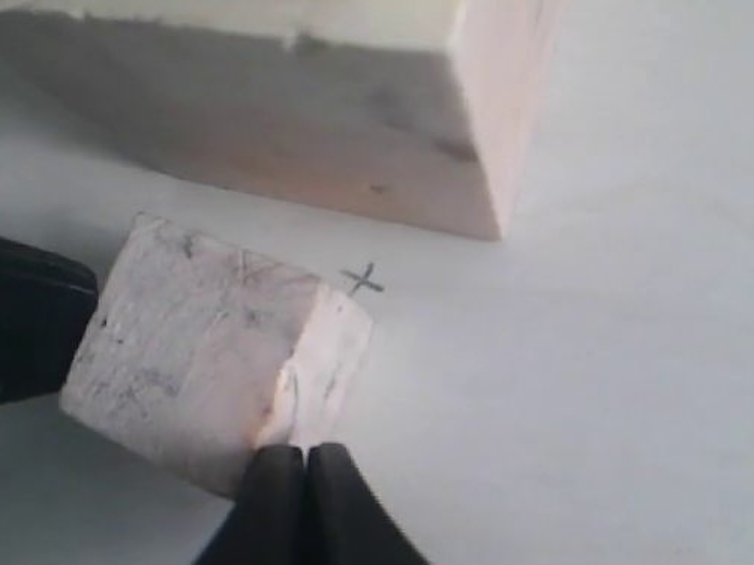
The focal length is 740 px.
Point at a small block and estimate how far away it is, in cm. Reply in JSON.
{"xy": [219, 352], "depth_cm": 12.3}
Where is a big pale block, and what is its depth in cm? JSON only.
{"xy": [377, 95], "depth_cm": 9.0}
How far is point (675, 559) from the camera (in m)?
0.131
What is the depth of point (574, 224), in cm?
14.6
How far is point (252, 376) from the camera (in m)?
0.120
